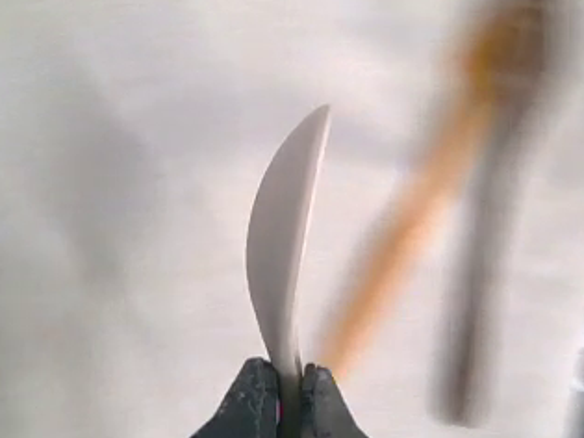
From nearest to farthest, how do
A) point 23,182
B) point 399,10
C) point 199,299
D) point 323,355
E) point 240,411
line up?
point 240,411
point 23,182
point 199,299
point 323,355
point 399,10

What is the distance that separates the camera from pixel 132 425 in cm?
20.4

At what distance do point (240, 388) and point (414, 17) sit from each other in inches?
7.02

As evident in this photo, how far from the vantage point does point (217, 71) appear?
0.22m

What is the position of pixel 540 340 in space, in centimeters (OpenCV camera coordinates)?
(10.0, 4.9, 28.7)

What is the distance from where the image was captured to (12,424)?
0.614ft

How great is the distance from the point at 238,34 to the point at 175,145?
0.135 feet

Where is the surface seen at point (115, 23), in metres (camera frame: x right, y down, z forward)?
(-0.049, -0.054, 0.208)

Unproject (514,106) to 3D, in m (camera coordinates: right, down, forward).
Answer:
(0.086, -0.043, 0.282)

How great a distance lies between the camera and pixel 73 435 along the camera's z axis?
0.641 feet

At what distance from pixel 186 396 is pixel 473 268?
11.9cm

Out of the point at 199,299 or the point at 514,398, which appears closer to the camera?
the point at 199,299

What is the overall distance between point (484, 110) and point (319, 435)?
20.1cm

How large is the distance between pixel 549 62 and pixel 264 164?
0.452 ft

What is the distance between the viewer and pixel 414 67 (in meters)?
0.26

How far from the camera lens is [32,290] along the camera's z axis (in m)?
0.19

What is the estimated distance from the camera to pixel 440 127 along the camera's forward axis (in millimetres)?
265

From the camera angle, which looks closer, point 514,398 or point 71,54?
point 71,54

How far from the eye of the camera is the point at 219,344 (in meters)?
0.22

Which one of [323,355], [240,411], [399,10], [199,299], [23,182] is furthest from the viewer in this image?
[399,10]

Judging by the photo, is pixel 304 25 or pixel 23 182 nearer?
pixel 23 182

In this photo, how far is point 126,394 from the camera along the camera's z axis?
20.4cm
